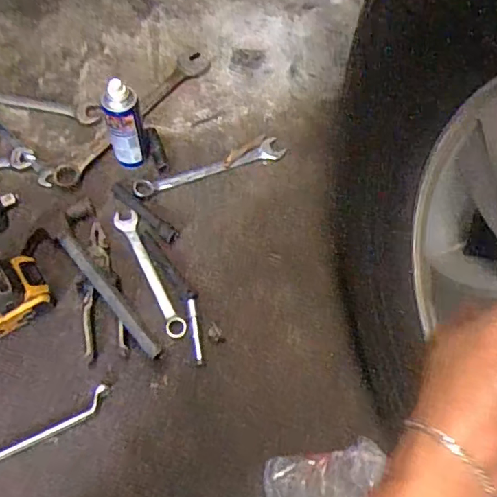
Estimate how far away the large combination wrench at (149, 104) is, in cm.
89.2
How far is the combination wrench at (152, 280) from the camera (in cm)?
76.0
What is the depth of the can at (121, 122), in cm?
78.5
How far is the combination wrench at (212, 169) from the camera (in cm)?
85.5
